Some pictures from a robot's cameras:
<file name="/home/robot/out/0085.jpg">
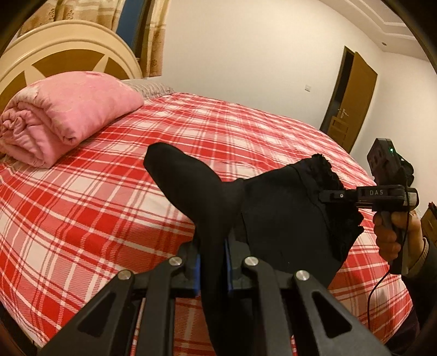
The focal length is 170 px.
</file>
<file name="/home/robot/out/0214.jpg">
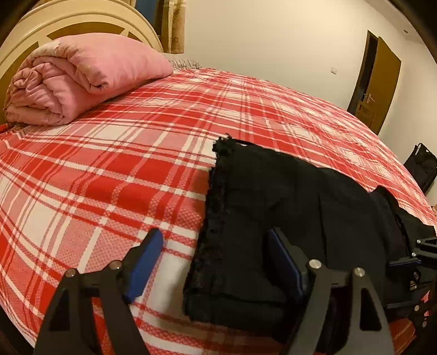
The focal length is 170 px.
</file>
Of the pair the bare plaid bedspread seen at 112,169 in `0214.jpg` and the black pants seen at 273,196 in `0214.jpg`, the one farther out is the bare plaid bedspread.
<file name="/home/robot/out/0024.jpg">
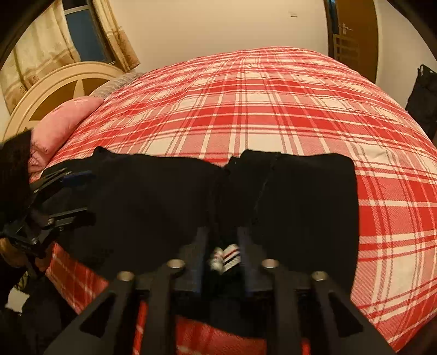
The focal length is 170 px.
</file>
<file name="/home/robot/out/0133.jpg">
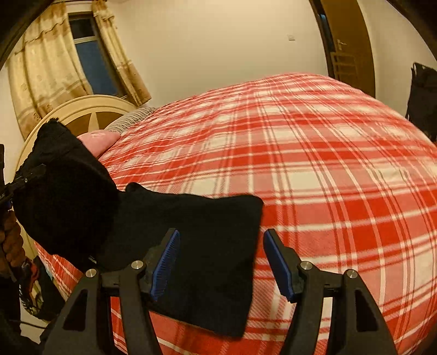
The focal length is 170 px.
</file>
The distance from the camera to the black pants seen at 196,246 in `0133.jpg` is 19.4 cm.
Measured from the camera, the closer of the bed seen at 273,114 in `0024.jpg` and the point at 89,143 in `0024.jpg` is the bed seen at 273,114 in `0024.jpg`.
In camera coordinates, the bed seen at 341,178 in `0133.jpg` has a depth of 20.5 cm.
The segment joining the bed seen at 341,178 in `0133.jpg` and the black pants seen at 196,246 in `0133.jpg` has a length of 22.7 cm.
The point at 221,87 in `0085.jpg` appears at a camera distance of 189.4 cm.
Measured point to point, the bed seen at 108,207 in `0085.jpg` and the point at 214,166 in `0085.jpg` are 25.1 cm apart.
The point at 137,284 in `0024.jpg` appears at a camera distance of 6.2 cm.
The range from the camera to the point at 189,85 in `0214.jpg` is 49.3 cm.
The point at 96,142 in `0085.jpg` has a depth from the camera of 37.7 cm.
